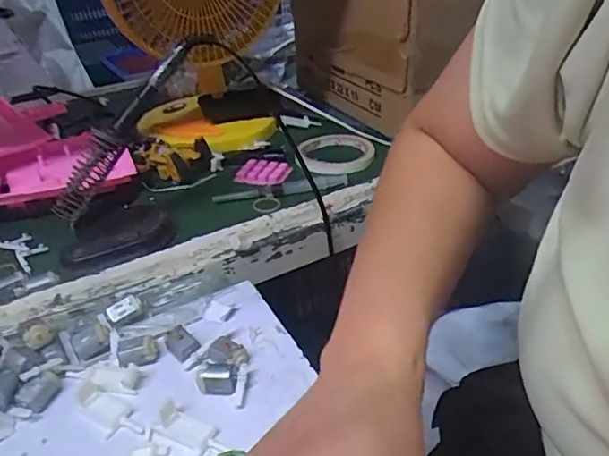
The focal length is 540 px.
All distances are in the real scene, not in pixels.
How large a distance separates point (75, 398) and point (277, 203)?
0.975 ft

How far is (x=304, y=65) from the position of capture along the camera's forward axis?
864mm

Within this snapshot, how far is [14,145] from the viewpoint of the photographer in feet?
2.137

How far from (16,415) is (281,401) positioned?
183mm

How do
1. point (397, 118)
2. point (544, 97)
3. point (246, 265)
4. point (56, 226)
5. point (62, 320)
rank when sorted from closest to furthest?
point (544, 97) → point (62, 320) → point (246, 265) → point (56, 226) → point (397, 118)

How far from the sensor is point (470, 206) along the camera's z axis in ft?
1.153

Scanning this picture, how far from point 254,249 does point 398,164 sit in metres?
0.188

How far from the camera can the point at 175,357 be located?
40.8 cm

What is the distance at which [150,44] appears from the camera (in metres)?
0.625

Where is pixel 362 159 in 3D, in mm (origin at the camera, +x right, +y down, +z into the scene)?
(70, -84, 659)

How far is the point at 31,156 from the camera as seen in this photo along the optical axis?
0.655 metres

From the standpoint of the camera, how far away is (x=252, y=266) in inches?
20.42

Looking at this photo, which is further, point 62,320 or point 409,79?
point 409,79

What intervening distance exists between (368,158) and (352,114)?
0.120 metres

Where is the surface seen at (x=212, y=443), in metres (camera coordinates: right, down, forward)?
(-0.059, 0.139, 0.348)

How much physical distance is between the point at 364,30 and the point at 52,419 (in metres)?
0.543

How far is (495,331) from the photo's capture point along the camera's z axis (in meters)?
0.763

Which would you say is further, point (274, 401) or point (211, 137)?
point (211, 137)

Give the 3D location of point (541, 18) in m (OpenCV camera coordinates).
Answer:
(0.106, -0.094, 0.241)

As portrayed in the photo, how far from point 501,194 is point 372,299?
160mm

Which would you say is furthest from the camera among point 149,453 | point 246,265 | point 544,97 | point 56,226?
point 56,226

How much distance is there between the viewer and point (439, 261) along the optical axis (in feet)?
1.065

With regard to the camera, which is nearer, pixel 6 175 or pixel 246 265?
pixel 246 265
